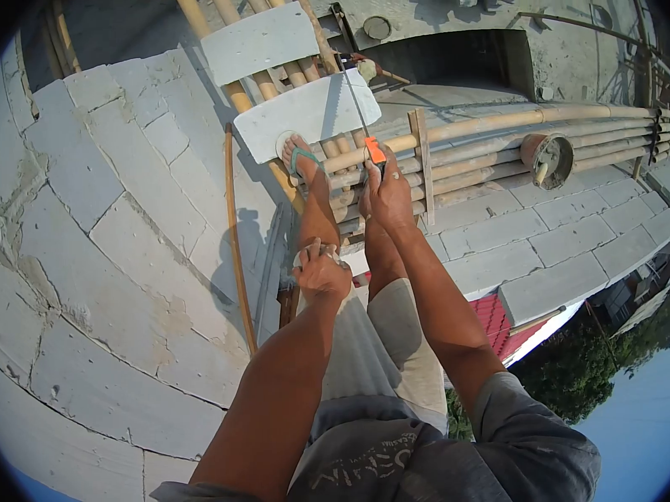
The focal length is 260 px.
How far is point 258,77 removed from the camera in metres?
0.696

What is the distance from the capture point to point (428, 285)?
0.376 m

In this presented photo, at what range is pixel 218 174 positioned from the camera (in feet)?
3.320

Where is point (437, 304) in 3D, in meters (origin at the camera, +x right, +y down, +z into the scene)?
(0.155, 0.081, 0.360)

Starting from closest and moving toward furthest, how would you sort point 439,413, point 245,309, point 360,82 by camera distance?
point 439,413, point 360,82, point 245,309

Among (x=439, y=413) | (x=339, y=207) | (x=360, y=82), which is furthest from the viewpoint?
(x=339, y=207)

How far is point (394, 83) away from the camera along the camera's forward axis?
9.243 ft

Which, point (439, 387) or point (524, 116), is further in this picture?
point (524, 116)

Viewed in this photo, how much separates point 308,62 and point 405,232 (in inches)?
26.24

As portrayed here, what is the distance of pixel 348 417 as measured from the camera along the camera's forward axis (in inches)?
16.90

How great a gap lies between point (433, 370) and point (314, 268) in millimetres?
336

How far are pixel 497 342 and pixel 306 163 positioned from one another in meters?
3.582

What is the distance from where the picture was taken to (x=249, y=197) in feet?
4.066

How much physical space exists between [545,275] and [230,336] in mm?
1304

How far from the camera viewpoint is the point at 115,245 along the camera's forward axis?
47.7cm

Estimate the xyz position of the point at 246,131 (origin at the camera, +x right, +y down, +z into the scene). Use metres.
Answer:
(-0.296, -0.396, 0.757)

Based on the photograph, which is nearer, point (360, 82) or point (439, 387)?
point (439, 387)

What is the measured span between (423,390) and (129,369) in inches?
25.91

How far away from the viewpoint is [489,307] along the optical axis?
2508 millimetres

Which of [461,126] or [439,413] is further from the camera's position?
[461,126]

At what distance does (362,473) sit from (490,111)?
2.721 m

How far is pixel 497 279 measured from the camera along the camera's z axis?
93.9cm

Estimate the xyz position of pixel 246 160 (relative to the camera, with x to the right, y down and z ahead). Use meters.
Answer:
(-0.484, -0.494, 1.285)
